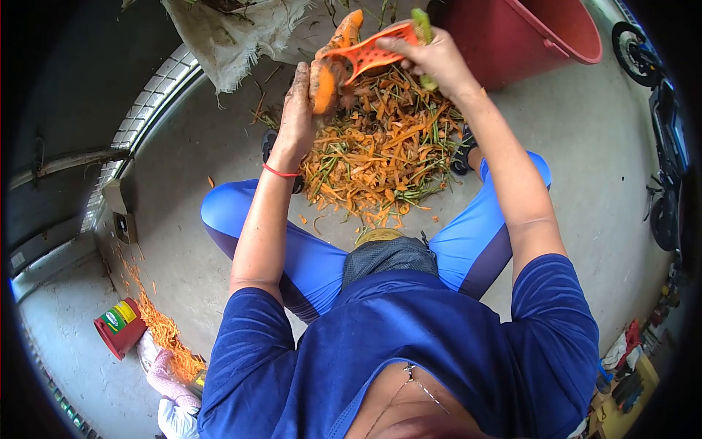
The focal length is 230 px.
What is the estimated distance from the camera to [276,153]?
28.2cm

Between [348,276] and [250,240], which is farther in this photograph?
[348,276]

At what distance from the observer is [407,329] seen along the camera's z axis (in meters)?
0.22

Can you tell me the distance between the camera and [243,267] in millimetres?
293

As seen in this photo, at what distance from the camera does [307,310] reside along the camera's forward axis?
42.1 centimetres

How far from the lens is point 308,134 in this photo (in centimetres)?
29.0

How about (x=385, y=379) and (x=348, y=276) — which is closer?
(x=385, y=379)

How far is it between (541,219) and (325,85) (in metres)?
0.35

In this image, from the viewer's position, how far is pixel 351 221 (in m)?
0.85

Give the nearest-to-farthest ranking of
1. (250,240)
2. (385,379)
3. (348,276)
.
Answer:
(385,379), (250,240), (348,276)

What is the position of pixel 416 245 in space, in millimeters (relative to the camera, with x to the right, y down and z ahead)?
(122, 49, 415)

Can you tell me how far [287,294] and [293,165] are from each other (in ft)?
0.85

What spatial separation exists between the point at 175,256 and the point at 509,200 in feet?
4.74

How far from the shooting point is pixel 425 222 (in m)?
0.83

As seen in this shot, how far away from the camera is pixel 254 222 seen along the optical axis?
296mm

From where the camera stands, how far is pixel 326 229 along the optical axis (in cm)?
87.2

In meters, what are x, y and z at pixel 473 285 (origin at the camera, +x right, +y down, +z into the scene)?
(0.242, 0.131, 0.391)

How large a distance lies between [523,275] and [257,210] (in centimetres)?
35.9

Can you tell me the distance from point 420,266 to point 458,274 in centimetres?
7.9

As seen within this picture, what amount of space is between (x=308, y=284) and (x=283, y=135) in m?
0.28

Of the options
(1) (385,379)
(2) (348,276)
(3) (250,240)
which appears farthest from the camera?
(2) (348,276)

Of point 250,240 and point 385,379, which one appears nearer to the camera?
point 385,379

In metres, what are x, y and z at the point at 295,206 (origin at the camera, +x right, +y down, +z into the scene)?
(-0.221, -0.054, 0.851)
